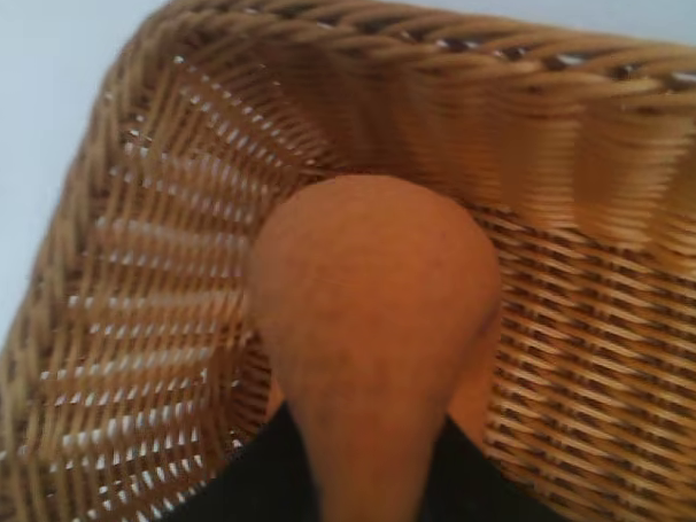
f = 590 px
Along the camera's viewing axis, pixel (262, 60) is 168 mm out.
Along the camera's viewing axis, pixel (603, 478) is 181 mm out.
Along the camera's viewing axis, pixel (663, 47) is 121 mm out.
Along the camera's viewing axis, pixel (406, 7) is 141 mm out.
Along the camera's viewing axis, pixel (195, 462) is 220 mm out.
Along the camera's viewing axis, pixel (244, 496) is 71 mm out.
